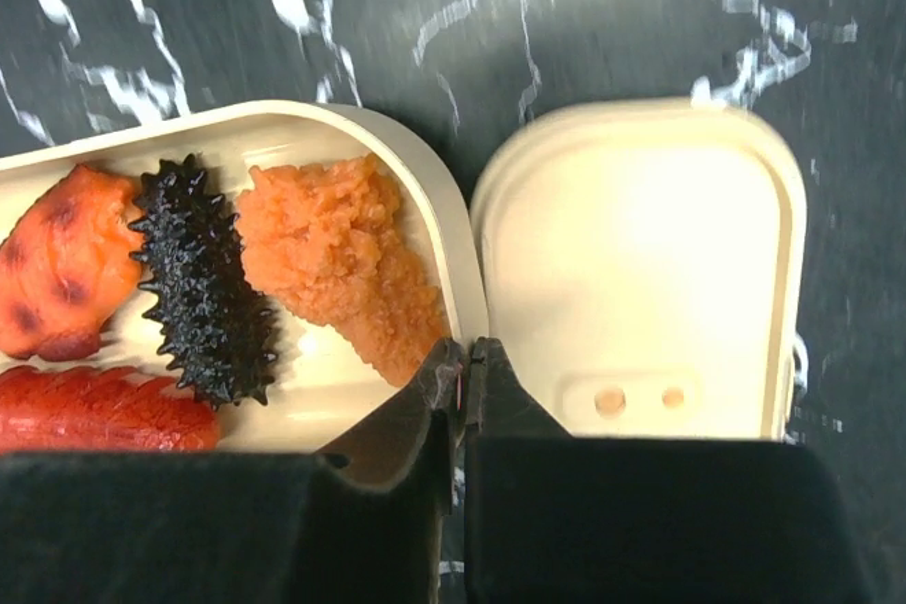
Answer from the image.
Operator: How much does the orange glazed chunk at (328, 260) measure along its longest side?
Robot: Around 0.055 m long.
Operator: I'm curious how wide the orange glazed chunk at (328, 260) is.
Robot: Best guess: 0.034 m.
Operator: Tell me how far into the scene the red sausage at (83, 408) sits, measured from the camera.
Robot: It's roughly 0.174 m from the lens.
